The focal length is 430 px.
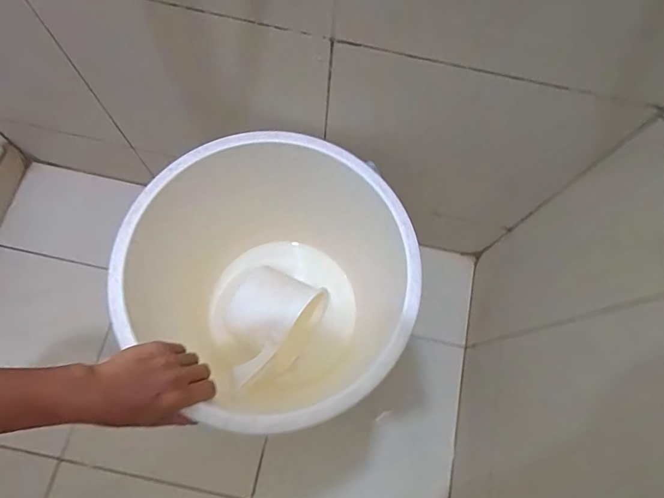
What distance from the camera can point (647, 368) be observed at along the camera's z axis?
0.329 metres

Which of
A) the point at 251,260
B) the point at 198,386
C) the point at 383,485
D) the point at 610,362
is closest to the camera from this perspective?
the point at 610,362

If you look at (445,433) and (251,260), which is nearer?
(445,433)

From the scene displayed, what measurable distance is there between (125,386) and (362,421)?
44.5cm

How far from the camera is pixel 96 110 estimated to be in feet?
1.958

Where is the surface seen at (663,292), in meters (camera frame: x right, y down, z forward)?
(0.259, 0.034, 0.334)

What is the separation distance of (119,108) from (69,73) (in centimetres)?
7.6

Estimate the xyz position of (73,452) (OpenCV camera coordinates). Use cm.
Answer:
(-40.2, 31.6, 66.6)

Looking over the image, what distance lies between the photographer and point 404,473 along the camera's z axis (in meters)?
0.677

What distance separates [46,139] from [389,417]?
739 mm

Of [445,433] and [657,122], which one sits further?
[445,433]

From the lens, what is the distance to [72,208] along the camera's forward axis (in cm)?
82.3

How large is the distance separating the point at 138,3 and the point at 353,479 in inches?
27.14

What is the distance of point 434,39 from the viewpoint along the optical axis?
375 millimetres

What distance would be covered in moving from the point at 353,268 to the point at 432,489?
1.221 feet

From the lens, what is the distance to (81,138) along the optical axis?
674mm

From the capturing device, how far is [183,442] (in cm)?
68.5

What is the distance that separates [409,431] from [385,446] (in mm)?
46

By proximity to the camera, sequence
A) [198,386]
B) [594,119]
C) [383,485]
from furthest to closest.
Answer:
[383,485], [594,119], [198,386]

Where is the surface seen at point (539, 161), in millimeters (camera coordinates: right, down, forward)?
(256, -108, 529)

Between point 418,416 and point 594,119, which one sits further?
point 418,416

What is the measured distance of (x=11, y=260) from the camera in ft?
2.497

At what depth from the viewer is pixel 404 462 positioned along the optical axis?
0.682m
